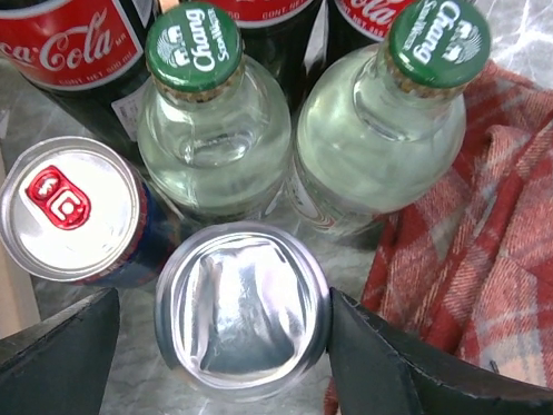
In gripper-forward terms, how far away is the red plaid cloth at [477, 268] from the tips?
roughly 6.1 cm
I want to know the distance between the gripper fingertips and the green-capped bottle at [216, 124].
roughly 5.9 cm
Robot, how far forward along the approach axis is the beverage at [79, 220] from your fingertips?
roughly 2.2 cm
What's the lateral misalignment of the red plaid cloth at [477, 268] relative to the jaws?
right by 13.6 cm
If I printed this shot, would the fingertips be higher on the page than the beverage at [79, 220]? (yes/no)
no
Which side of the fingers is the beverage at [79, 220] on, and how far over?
left by 4.9 cm
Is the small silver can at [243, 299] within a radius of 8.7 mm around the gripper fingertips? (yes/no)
no
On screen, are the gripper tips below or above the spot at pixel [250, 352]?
above
